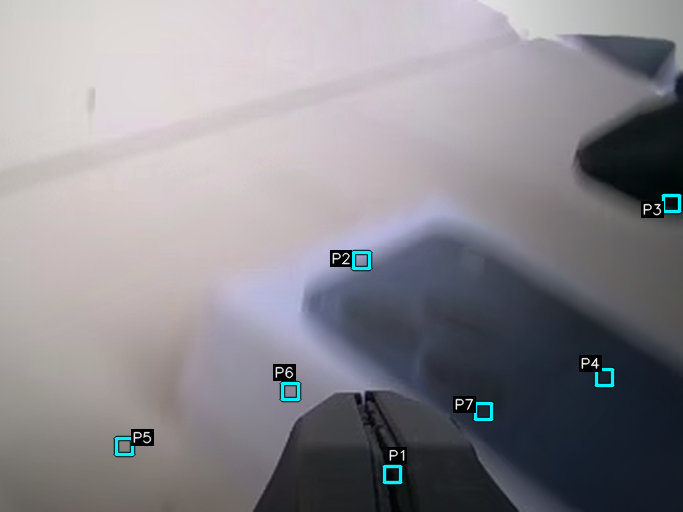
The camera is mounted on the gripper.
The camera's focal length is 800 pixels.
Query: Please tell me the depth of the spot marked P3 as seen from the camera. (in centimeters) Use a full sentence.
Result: The distance between the lens and the spot marked P3 is 20.6 centimetres.
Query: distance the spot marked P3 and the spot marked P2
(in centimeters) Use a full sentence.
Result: Going straight from the spot marked P3 to the spot marked P2 covers 8.4 centimetres.
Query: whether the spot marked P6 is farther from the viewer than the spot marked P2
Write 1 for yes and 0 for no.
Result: 0
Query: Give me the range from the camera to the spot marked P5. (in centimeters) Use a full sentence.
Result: The spot marked P5 appears at a camera distance of 15.5 centimetres.
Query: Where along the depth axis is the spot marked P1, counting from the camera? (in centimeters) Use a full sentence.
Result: Relative to the camera, the spot marked P1 sits at a depth of 7.3 centimetres.
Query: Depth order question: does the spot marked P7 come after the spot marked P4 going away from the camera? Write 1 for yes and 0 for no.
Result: 0
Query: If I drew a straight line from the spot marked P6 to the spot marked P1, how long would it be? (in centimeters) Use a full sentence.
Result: A string stretched from the spot marked P6 to the spot marked P1 would measure 6.9 centimetres.
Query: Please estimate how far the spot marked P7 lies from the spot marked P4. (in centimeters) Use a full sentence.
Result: Taking depth into account, the spot marked P7 and the spot marked P4 are 3.8 centimetres apart.
